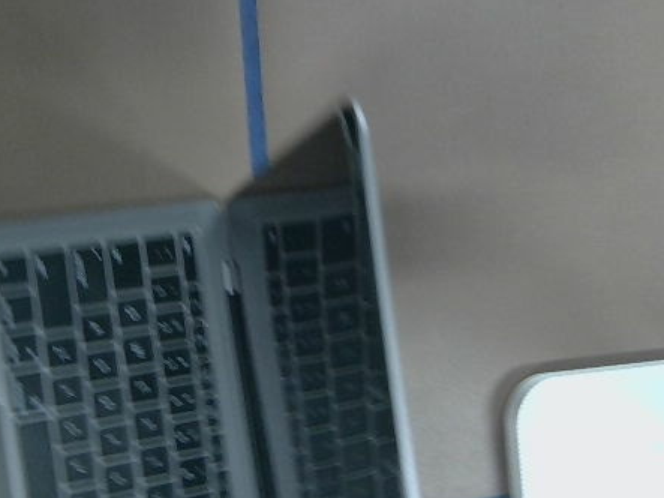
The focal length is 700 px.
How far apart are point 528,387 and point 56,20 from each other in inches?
13.16

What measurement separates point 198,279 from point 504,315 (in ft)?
0.602

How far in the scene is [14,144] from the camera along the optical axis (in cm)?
34.5

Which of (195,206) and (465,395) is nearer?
(195,206)

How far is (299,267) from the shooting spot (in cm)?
38.6

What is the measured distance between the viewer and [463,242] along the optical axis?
16.47 inches

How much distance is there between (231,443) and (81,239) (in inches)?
5.25

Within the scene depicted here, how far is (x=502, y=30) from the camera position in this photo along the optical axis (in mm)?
434

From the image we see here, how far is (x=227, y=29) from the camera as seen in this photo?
0.382 metres

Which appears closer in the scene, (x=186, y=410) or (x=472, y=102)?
(x=186, y=410)

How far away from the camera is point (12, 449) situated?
0.336 metres

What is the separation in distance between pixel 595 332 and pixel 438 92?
176mm

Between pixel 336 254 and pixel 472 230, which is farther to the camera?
pixel 472 230

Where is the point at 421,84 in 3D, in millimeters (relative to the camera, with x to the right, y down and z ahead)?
(53, -96, 415)

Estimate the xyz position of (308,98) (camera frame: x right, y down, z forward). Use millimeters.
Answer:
(-14, -85, 394)

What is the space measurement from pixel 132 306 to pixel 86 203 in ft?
0.193

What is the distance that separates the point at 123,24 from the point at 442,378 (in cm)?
26.5

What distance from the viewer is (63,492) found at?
0.341 m

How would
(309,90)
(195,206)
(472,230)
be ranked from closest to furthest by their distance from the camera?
(195,206), (309,90), (472,230)

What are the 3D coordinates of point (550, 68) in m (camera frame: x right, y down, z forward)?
(0.134, -0.111, 0.442)

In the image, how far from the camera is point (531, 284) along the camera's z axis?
430mm

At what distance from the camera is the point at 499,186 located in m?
0.427

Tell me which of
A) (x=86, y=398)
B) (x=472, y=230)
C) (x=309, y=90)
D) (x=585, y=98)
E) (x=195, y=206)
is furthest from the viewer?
(x=585, y=98)
